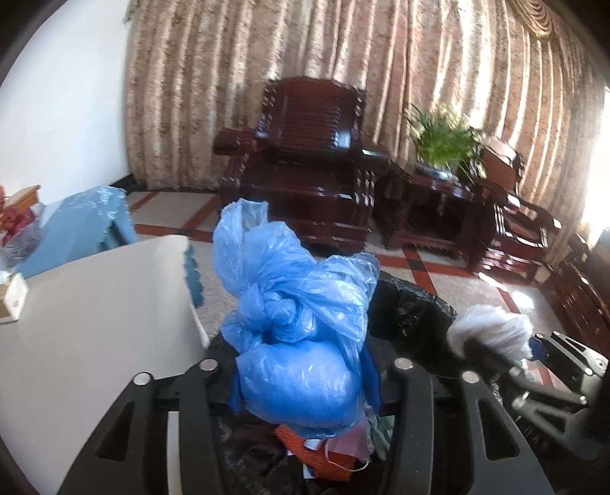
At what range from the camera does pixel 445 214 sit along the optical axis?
169.9 centimetres

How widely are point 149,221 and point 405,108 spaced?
2.043 meters

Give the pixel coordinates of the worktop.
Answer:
[88,316]

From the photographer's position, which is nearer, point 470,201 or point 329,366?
point 329,366

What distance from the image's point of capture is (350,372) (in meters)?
0.078

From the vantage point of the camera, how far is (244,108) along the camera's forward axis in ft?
4.868

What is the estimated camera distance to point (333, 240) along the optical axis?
115.3 cm

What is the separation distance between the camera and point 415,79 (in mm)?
1227

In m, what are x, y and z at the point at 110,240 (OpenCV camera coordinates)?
(-0.765, -0.073, 0.677)

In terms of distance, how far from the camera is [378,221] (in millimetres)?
1598

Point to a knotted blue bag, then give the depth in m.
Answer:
[297,328], 0.081 m

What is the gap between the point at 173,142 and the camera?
159.9 cm

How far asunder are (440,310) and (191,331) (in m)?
0.331

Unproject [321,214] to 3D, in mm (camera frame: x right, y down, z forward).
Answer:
(73, -209, 1101)

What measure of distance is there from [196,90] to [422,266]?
2.106 meters

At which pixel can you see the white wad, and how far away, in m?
[496, 331], 0.114 m

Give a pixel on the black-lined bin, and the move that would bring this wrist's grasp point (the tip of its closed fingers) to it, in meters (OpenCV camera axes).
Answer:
[412, 308], offset (0.150, 0.036, 0.169)

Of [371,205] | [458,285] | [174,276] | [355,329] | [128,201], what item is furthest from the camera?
[128,201]

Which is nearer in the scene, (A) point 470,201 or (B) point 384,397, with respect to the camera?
(B) point 384,397

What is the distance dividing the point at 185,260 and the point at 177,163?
5.842 ft

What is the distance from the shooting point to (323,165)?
1480 millimetres
